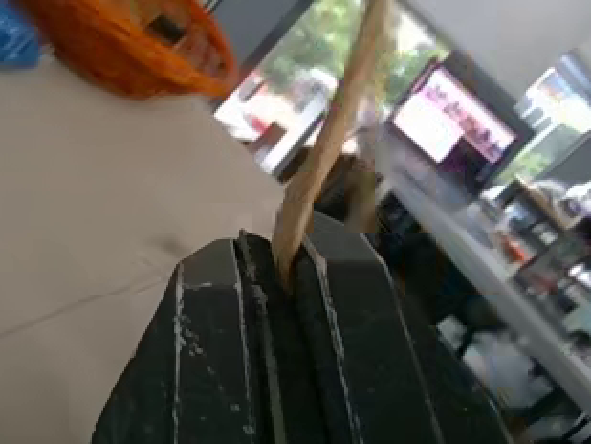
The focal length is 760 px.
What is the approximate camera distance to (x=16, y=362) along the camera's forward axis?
316mm

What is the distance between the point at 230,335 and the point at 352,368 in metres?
0.011

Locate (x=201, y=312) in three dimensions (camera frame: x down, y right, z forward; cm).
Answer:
(0.8, -0.9, 6.9)

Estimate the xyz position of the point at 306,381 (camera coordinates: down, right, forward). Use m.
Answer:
(0.013, 0.001, 0.065)

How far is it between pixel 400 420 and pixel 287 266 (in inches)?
0.85

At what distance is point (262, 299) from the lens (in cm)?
7.2

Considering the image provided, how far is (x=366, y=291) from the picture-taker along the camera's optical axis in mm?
71

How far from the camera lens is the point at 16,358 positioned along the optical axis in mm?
317

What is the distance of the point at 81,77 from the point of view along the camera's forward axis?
22.69 inches

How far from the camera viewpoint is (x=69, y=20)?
51.1 cm

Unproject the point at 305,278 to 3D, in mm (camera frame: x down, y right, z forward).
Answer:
(5, 1, 73)

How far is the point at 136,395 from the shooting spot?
0.062m

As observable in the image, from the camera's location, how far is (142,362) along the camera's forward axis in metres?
0.065

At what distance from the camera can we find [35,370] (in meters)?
0.321
